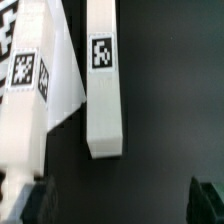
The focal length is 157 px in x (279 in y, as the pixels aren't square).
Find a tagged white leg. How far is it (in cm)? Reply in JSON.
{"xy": [105, 90], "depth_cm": 14.6}
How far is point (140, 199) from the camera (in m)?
0.15
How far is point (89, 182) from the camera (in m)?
0.15
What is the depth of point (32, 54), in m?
0.16
